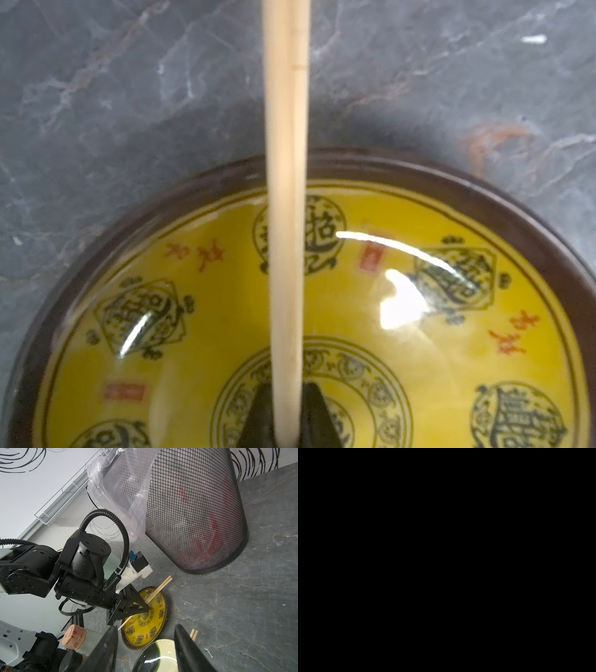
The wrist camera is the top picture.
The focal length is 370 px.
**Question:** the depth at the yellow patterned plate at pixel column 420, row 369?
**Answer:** About 10.4 cm.

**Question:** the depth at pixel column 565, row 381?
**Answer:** About 9.9 cm.

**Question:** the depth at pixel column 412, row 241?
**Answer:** About 9.1 cm.

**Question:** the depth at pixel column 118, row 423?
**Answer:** About 10.0 cm.

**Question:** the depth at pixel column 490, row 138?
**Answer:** About 9.3 cm.

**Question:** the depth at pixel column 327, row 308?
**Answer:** About 9.7 cm.

